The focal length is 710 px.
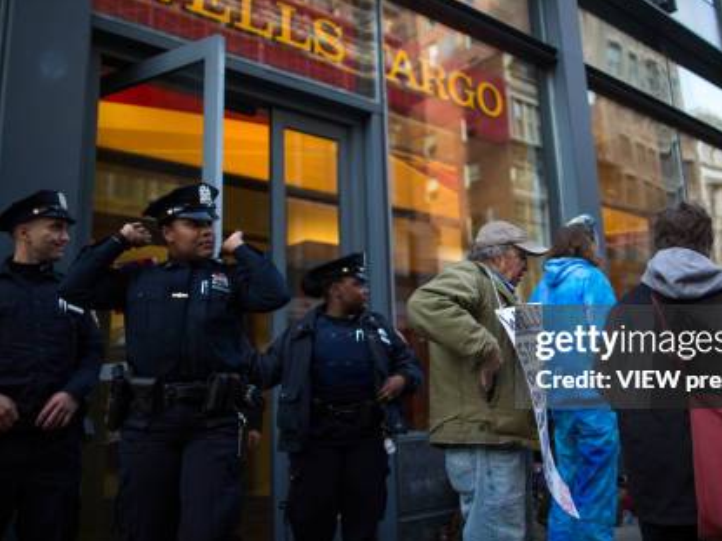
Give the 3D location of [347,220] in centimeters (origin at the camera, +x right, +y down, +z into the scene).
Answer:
(-11, -41, 580)

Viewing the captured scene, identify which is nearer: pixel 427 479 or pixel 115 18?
pixel 115 18

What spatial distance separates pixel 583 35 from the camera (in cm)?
840

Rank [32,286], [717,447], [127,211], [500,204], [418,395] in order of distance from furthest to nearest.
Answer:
1. [500,204]
2. [418,395]
3. [127,211]
4. [32,286]
5. [717,447]

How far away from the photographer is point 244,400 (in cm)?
320

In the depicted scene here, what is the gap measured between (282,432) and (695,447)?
2.33m

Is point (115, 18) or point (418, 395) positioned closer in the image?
point (115, 18)

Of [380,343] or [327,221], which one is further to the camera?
[327,221]

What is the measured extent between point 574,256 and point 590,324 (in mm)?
1000

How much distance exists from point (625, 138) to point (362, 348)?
6227 mm

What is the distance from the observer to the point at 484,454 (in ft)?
10.3

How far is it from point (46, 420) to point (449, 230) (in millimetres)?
4407

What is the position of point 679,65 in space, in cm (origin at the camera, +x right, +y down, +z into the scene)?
(478, -308, 1021)

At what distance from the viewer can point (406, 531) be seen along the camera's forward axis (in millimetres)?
5258

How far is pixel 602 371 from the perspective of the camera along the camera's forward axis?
2680 mm

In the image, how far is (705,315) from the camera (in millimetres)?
2326

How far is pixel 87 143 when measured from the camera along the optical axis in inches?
176

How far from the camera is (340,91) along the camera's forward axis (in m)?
5.83

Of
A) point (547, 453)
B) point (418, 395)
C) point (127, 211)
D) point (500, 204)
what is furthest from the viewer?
point (500, 204)

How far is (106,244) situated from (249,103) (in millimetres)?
2484

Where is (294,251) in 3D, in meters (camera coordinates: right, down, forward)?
(-0.50, -0.15, 5.50)

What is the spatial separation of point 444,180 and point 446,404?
3.91 metres

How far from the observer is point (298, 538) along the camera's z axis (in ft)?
12.7
